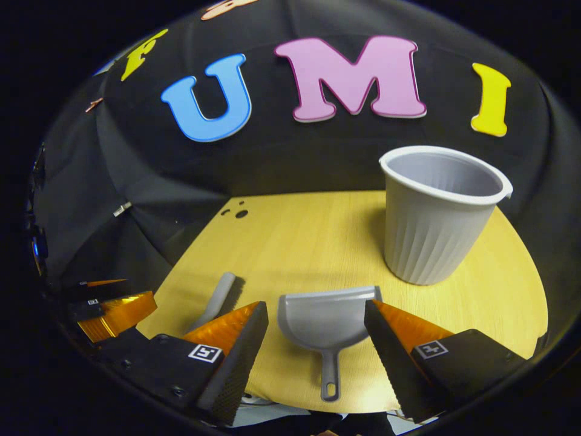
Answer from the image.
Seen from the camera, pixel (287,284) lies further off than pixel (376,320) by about 341 mm.
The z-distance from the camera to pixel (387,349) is 78 mm.
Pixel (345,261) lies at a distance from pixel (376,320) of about 369 mm.
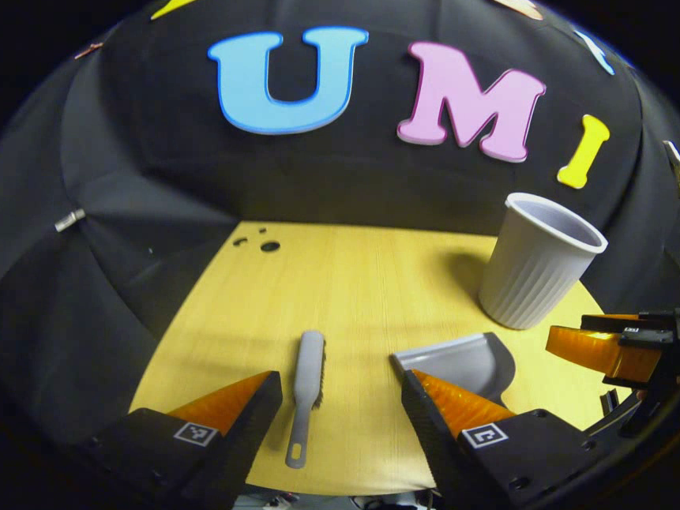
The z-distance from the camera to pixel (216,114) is 522 mm.
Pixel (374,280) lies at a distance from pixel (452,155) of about 410 mm.
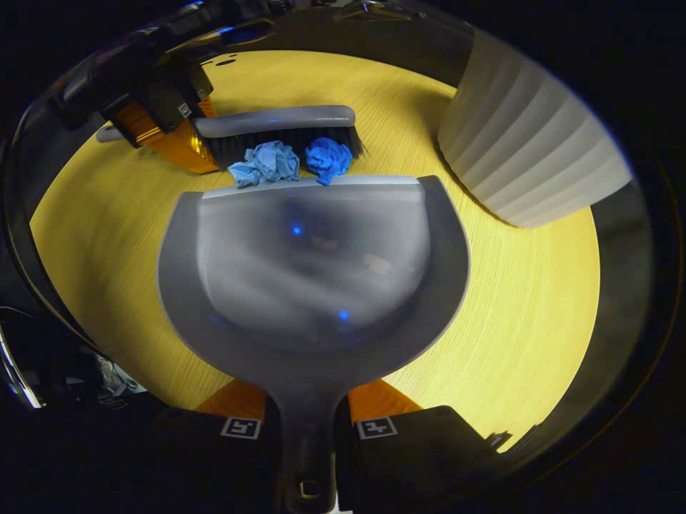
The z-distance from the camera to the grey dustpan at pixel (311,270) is 160 mm.
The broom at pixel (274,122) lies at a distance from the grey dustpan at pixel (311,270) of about 129 mm.
